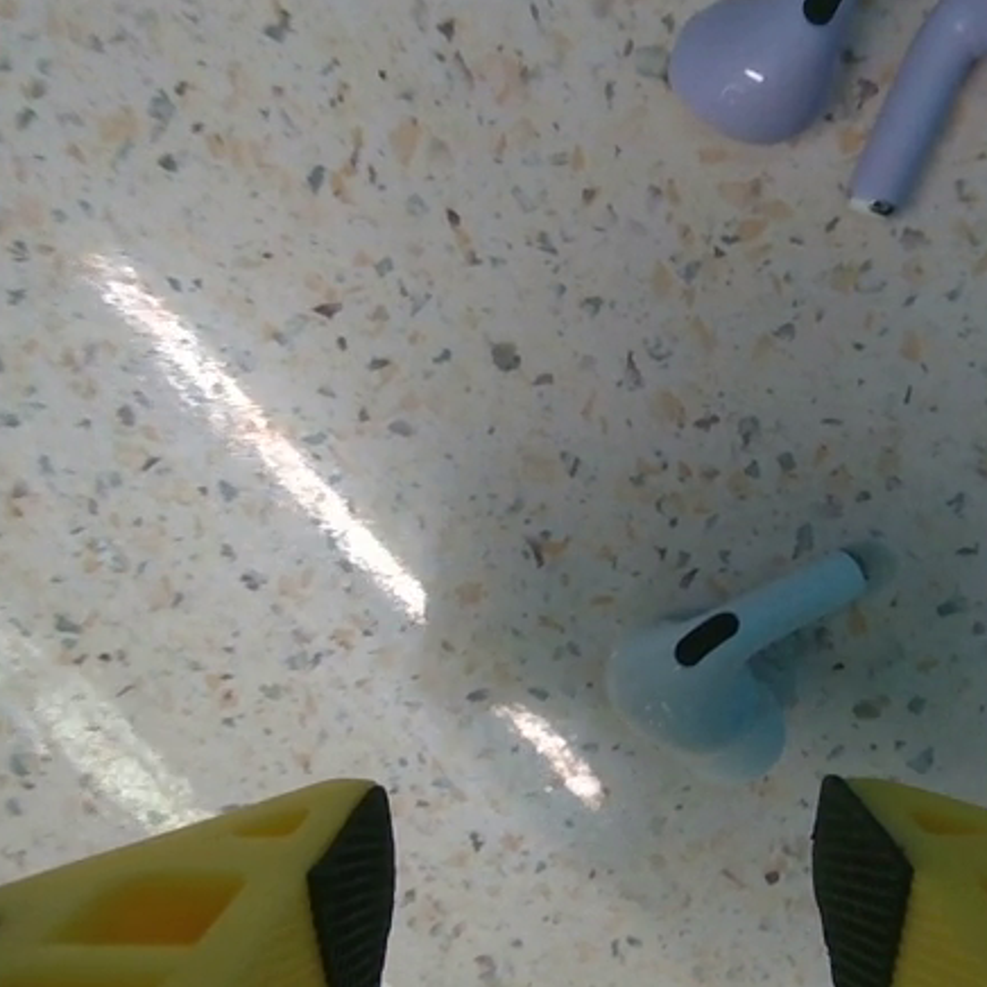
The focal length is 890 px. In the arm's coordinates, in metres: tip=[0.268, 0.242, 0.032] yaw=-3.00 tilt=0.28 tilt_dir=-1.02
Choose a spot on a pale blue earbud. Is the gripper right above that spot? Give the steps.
Pale blue earbud: at (734, 662)
Going straight down, the gripper lands at: (621, 727)
Offset right in the image ≈ 0.015 m
Offset up in the image ≈ 0.011 m
Image right, in the arm's axes = (cos(yaw), sin(yaw)) = (cos(-3.00), sin(-3.00)) = (-0.990, -0.141)
Image up, in the arm's axes = (-sin(yaw), cos(yaw)) = (0.141, -0.990)
Move = offset right * image right + offset up * image up = 0.015 * (-0.990, -0.141) + 0.011 * (0.141, -0.990) = (-0.013, -0.013) m
Goal = tip + move = (0.268, 0.242) + (-0.013, -0.013) = (0.255, 0.229) m
Distance to move = sqrt((-0.013)^2 + (-0.013)^2) = 0.018 m
Lined up (within 0.02 m)? 0.018 < 0.02, so yes
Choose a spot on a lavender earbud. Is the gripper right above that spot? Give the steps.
Lavender earbud: at (768, 44)
Going straight down, the gripper lands at: (621, 727)
Offset right in the image ≈ 0.016 m
Offset up in the image ≈ 0.078 m
Image right, in the arm's axes = (cos(yaw), sin(yaw)) = (cos(-3.00), sin(-3.00)) = (-0.990, -0.141)
Image up, in the arm's axes = (-sin(yaw), cos(yaw)) = (0.141, -0.990)
Move = offset right * image right + offset up * image up = 0.016 * (-0.990, -0.141) + 0.078 * (0.141, -0.990) = (-0.005, -0.079) m
Goal = tip + move = (0.268, 0.242) + (-0.005, -0.079) = (0.263, 0.163) m
Distance to move = sqrt((-0.005)^2 + (-0.079)^2) = 0.079 m
Lined up (within 0.02 m)? 0.079 >= 0.02, so no
